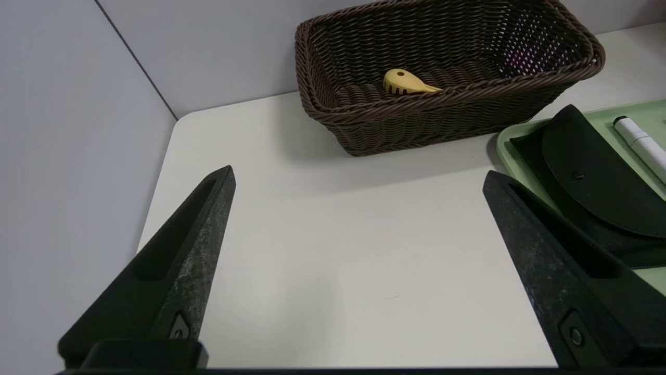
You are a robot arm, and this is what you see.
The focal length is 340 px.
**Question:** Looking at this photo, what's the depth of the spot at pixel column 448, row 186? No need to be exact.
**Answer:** roughly 15 inches

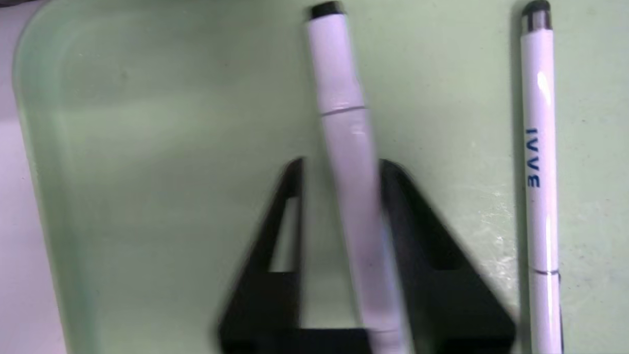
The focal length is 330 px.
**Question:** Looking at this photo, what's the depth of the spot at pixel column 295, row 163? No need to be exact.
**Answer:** roughly 5 inches

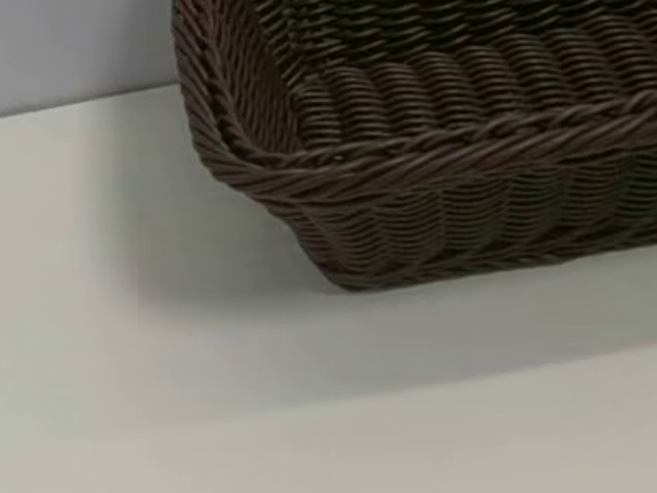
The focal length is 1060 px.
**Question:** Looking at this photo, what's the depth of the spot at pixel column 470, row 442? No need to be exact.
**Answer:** roughly 15 inches

